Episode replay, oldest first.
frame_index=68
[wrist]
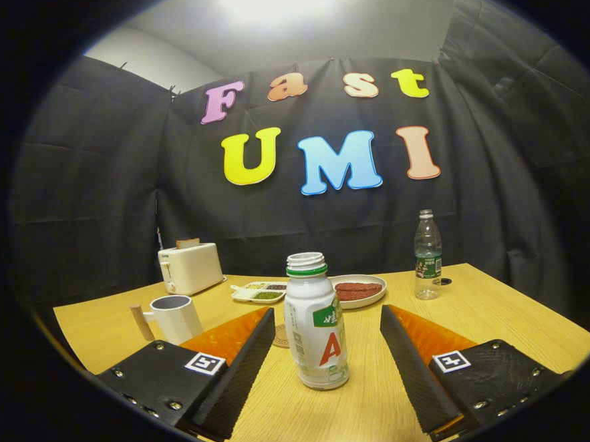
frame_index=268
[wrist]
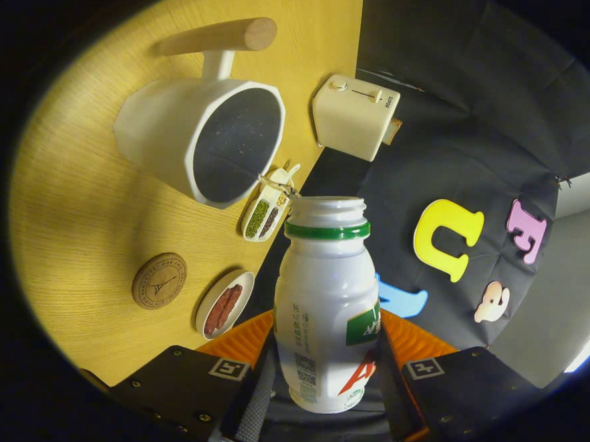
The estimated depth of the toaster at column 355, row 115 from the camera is 36 centimetres.
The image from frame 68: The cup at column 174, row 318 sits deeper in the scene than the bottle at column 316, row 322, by 9 centimetres.
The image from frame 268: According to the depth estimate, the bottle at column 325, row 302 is 8 centimetres from the camera.
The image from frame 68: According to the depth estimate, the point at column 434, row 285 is 39 centimetres from the camera.
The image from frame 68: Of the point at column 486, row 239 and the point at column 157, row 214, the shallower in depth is the point at column 486, row 239.
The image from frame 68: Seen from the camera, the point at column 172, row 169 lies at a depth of 113 centimetres.
